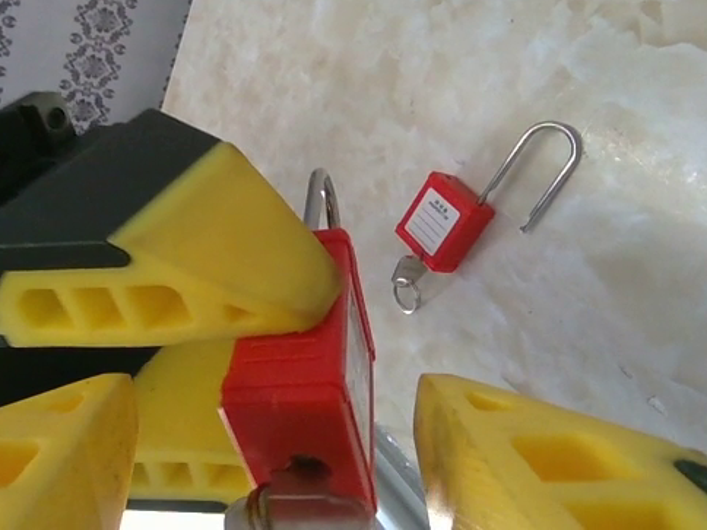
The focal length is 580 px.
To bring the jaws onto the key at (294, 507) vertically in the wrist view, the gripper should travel 1.7 cm down.
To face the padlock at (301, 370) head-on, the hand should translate 0.4 cm to the right and 0.5 cm up.
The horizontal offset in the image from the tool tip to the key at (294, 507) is 0.3 cm to the right.
